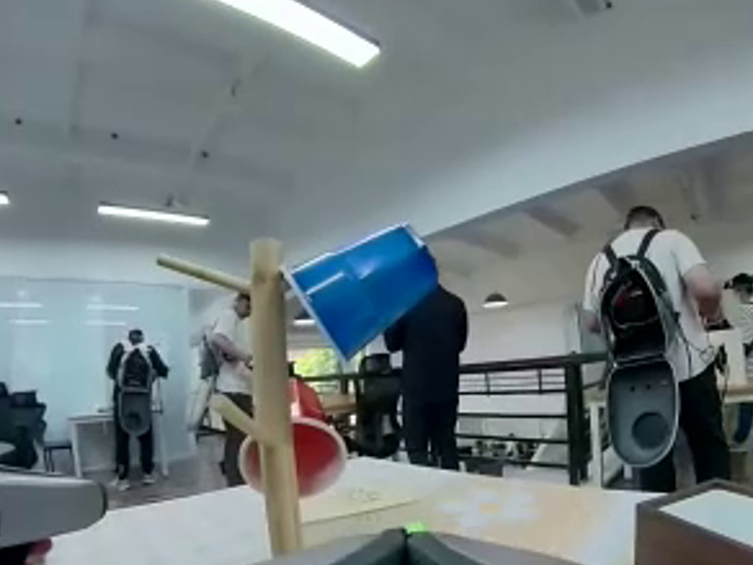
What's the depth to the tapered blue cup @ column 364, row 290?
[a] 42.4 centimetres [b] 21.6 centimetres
[b] 21.6 centimetres

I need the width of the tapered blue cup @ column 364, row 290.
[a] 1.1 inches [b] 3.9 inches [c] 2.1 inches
[c] 2.1 inches

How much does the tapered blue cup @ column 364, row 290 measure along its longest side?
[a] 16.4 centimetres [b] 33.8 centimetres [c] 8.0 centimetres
[c] 8.0 centimetres

